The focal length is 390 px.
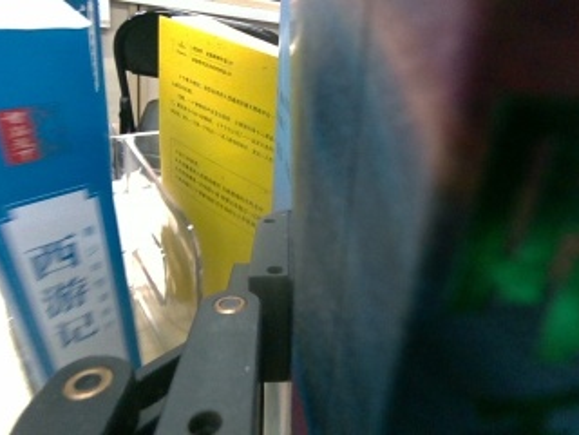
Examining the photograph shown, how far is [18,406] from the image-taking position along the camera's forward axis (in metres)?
0.244

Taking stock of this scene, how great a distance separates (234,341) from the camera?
0.072 metres

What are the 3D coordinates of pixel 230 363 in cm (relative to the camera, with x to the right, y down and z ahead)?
(-1.0, 2.5, 6.7)

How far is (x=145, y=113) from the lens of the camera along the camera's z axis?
3.944 ft

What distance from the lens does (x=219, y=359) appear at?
68 mm

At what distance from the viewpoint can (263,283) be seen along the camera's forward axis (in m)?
0.090

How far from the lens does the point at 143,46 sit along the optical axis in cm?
91.3

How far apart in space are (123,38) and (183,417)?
1009 mm

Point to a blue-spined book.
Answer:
[38,198]

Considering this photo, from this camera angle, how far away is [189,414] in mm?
57

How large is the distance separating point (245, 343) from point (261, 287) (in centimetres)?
1.9

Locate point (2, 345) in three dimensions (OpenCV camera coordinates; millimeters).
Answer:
(-203, 90, 273)

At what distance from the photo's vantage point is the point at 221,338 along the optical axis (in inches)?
2.86
